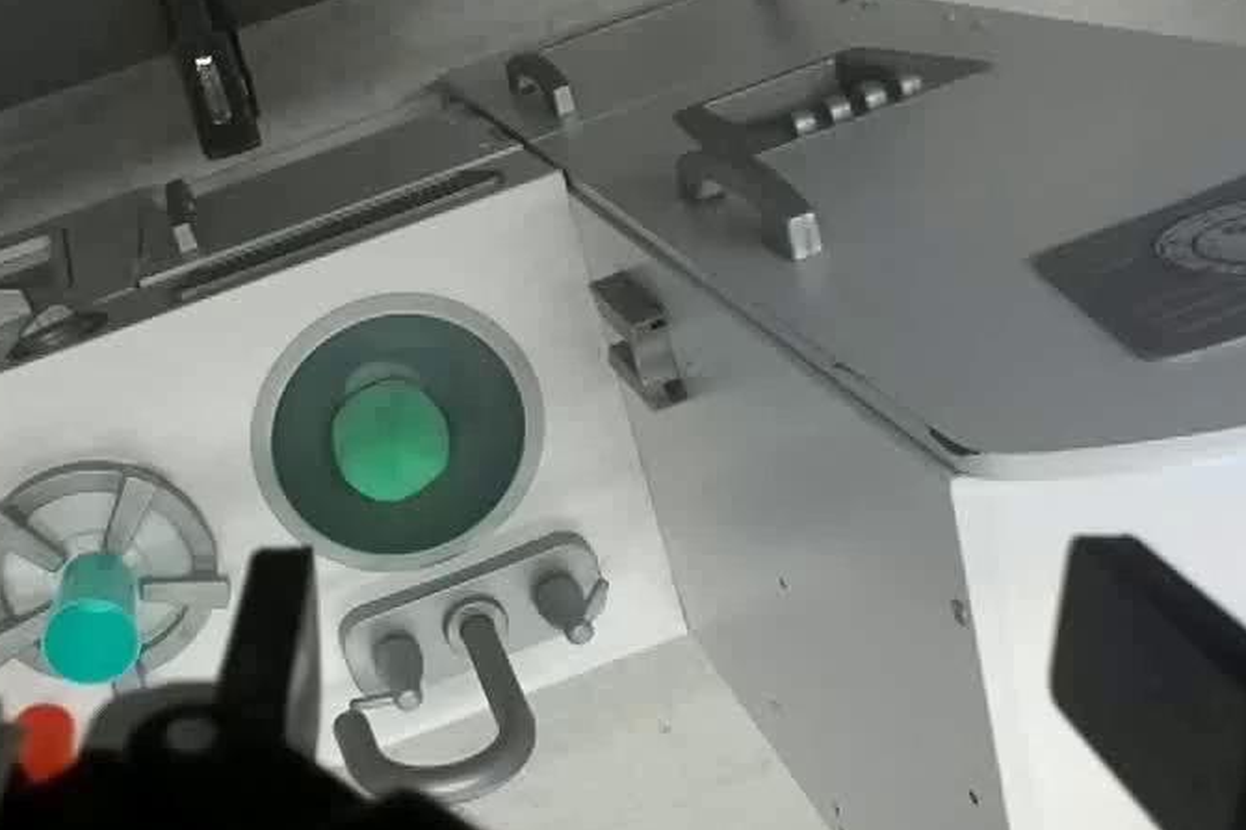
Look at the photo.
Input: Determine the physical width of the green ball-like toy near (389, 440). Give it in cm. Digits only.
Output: 6.6
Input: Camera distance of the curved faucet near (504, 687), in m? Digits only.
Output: 0.704
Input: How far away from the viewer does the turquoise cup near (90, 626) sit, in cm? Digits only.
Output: 66.8
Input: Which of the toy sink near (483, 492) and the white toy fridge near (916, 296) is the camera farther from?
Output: toy sink
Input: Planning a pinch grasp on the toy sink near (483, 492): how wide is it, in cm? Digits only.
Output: 15.9
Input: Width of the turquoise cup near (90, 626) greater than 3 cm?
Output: Yes
